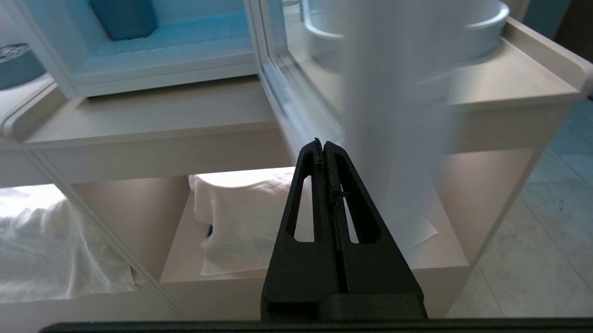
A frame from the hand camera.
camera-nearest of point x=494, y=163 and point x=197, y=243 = point x=494, y=163
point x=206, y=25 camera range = 60.3 cm
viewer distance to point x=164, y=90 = 53.2 cm
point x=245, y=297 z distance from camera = 88.3 cm
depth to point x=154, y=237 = 81.0 cm
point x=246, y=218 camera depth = 75.8 cm
